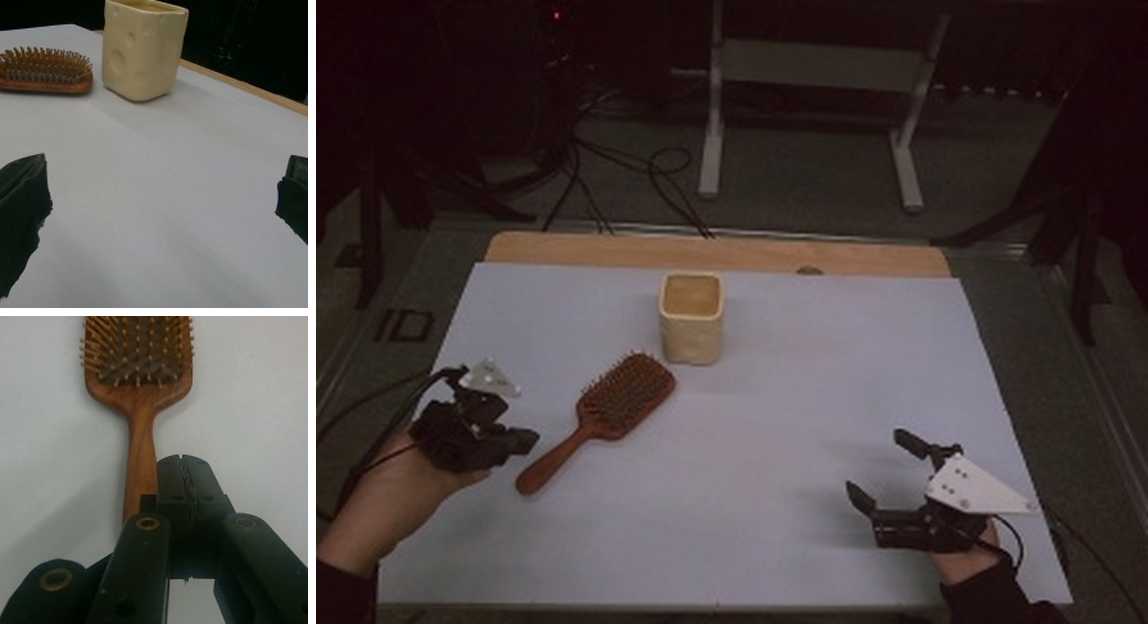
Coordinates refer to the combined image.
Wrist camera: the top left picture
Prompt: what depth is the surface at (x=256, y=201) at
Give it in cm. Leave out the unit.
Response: 25

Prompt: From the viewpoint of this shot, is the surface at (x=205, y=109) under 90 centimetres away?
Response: Yes

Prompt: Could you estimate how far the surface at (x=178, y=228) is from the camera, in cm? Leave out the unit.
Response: 21

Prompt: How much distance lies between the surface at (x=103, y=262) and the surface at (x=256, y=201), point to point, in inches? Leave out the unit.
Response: 6

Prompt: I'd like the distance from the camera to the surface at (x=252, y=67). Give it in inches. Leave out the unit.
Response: 71

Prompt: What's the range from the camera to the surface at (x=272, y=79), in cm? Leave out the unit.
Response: 169

